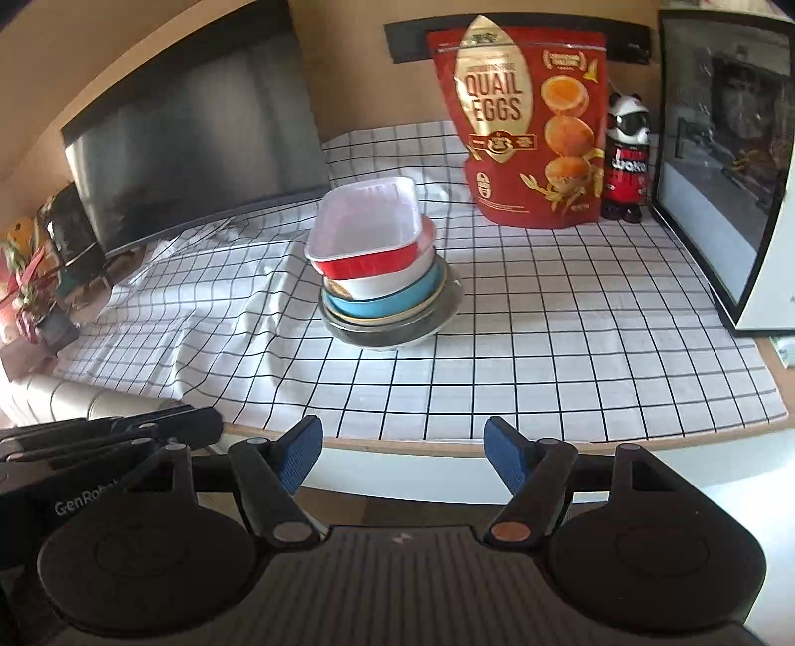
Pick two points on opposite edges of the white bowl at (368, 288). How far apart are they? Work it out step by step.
True span: about 11.9 cm
Edges: (332, 293), (432, 263)
Span in the image = sqrt((432 - 332)^2 + (293 - 263)^2) = 104 px
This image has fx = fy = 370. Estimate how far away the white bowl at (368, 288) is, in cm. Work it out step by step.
Depth = focal length * true span / span in the image = 370 * 11.9 / 104 = 42.3 cm
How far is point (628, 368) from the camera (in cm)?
38.7
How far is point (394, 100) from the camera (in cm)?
63.6
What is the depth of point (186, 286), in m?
0.659
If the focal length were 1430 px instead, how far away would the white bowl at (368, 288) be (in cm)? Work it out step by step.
Depth = focal length * true span / span in the image = 1430 * 11.9 / 104 = 163.6 cm
